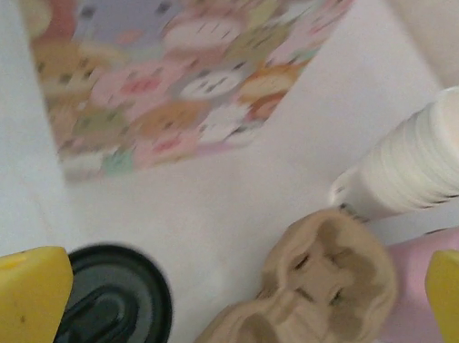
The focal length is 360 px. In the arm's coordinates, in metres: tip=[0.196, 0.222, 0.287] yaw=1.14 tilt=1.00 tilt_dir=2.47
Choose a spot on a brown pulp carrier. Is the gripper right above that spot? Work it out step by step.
Brown pulp carrier: at (327, 292)
Spot straight below the gripper: (159, 300)
Error right in the picture ~ 0.160 m
Error up in the picture ~ 0.014 m
Picture right, in the arm's axes = (cos(yaw), sin(yaw)) = (cos(1.14), sin(1.14)) = (0.418, 0.909)
Picture up, in the arm's axes = (-sin(yaw), cos(yaw)) = (-0.909, 0.418)
Move = error right * picture right + error up * picture up = 0.160 * (0.418, 0.909) + 0.014 * (-0.909, 0.418) = (0.054, 0.151) m
New position = tip + move = (0.196, 0.222) + (0.054, 0.151) = (0.250, 0.373) m
Distance to move = sqrt(0.054**2 + 0.151**2) = 0.160 m
Lined up (within 0.02 m)? 0.160 >= 0.02, so no
